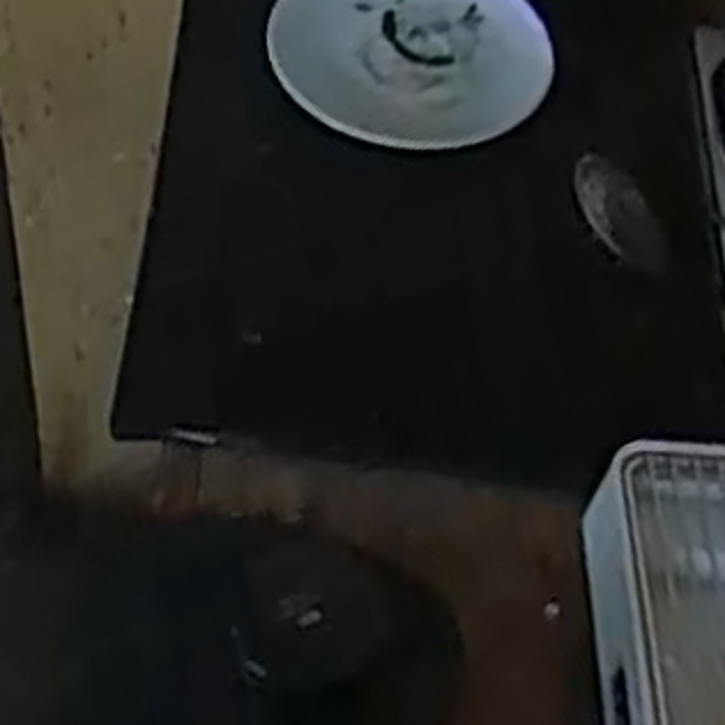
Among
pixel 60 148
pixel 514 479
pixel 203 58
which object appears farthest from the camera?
pixel 60 148

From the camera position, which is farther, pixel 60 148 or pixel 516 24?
pixel 60 148

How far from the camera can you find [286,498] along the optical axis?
2.276ft

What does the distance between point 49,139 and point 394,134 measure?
0.467m

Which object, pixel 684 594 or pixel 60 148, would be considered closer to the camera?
pixel 684 594

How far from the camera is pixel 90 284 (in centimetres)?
133.4

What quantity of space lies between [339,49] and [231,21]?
7.0 centimetres

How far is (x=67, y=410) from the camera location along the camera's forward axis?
4.699ft

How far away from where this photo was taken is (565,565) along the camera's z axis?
67.7cm

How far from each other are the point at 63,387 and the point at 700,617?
0.898 meters

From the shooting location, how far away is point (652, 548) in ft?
2.056

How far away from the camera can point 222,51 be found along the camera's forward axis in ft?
2.891

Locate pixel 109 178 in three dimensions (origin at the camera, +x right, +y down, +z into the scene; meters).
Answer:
(-0.202, -0.147, 1.213)

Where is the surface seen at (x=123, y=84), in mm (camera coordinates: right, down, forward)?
(-183, -214, 1163)

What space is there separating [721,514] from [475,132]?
0.283 meters

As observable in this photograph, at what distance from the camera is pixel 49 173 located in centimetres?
124.7

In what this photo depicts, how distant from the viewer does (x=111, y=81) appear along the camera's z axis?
1157 millimetres

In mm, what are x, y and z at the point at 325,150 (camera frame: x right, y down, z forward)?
(-20, -112, 814)

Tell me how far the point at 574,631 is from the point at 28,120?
0.694 metres

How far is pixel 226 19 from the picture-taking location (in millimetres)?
904

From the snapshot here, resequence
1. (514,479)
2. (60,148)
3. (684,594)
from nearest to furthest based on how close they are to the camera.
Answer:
(684,594)
(514,479)
(60,148)
